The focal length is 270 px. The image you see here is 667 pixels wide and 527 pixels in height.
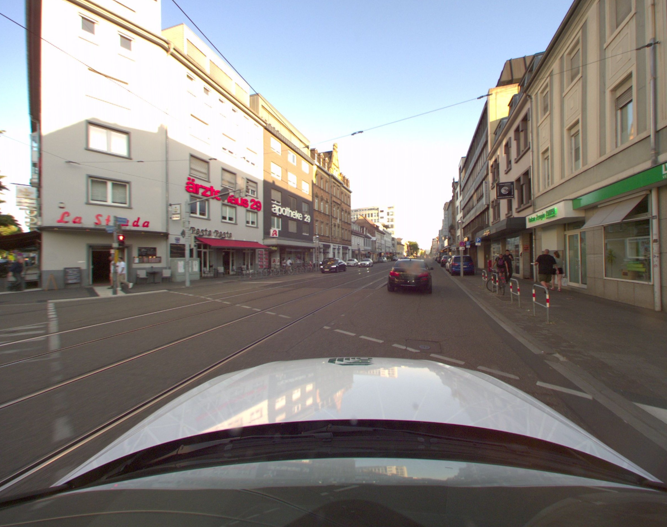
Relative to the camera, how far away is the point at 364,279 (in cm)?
1825

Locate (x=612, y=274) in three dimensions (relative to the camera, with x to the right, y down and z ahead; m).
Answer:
(9.71, 0.37, 8.98)

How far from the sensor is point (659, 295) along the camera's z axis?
6769 mm

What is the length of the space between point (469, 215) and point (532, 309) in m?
37.7

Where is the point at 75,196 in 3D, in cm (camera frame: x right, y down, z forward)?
(-1437, -369, 1579)

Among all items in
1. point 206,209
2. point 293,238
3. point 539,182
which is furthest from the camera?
point 293,238

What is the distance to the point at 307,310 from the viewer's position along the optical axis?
7867 mm

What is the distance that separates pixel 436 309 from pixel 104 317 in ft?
30.3

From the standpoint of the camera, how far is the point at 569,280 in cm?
1127

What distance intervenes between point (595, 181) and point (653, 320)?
234 inches

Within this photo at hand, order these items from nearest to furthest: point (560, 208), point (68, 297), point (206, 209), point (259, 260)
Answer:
point (560, 208) < point (68, 297) < point (206, 209) < point (259, 260)

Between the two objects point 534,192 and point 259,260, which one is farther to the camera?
point 259,260

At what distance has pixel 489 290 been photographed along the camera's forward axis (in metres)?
12.1

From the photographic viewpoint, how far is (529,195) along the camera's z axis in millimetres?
16351

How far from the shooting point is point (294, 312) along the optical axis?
764 centimetres

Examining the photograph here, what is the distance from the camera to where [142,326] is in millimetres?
6514

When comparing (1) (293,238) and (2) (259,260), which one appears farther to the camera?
(1) (293,238)

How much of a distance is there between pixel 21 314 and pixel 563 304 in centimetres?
1654

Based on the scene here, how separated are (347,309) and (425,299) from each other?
12.1 ft

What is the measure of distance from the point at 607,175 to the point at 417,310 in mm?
8295

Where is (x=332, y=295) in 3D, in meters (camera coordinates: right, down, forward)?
(-0.02, 1.27, 10.88)

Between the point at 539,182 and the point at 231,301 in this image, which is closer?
the point at 231,301

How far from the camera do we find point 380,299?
393 inches
